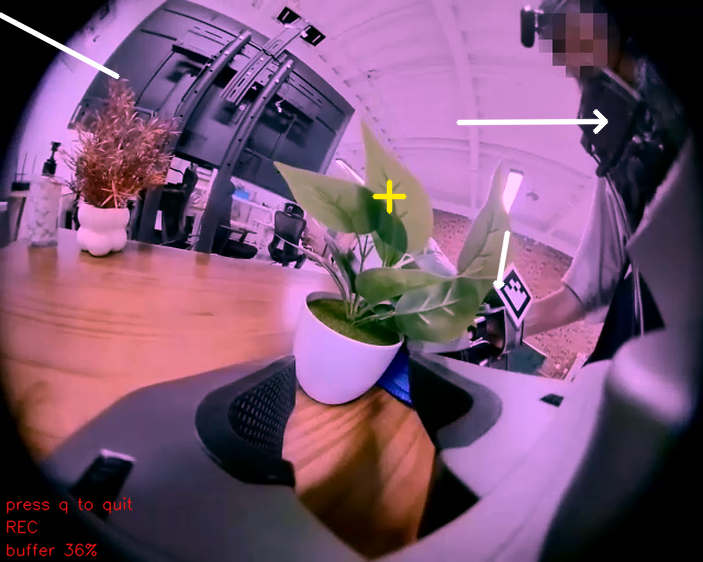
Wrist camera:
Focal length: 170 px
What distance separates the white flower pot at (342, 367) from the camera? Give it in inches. ~4.3 inches
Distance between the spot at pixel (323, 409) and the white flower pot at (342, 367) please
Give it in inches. ~2.3 inches
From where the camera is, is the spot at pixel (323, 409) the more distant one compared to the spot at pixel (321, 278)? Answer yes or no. No
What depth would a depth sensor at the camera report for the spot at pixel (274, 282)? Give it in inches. ~14.4 inches
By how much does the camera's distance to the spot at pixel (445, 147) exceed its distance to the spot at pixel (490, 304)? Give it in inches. ~75.1 inches
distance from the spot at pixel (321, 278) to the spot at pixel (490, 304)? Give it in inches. ~19.7 inches
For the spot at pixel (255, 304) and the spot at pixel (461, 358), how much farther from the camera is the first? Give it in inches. ~2.0 inches
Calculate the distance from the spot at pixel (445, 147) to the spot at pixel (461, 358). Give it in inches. ~129.1 inches
